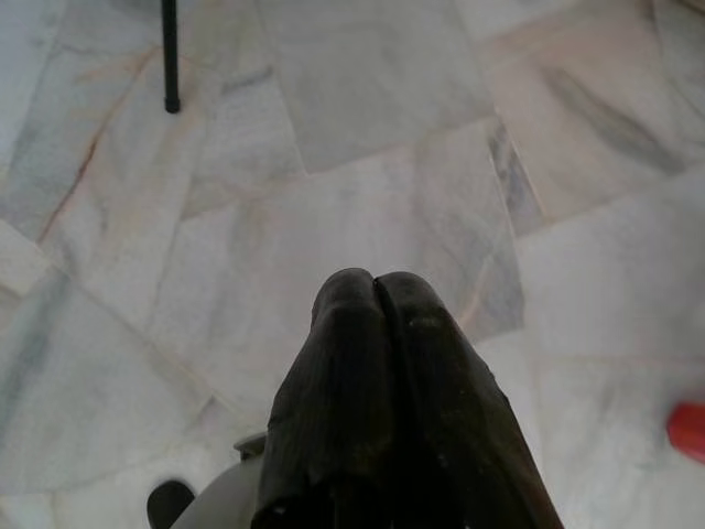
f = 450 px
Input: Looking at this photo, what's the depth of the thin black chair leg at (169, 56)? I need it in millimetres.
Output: approximately 643 millimetres
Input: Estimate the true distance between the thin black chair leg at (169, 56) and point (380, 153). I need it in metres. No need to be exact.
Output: approximately 0.34 metres
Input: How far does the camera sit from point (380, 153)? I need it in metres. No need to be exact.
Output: approximately 0.70 metres
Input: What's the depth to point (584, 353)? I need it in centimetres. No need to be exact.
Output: approximately 63 centimetres
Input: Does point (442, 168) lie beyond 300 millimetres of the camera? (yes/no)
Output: yes
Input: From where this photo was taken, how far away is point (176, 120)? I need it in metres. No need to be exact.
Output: approximately 0.72 metres
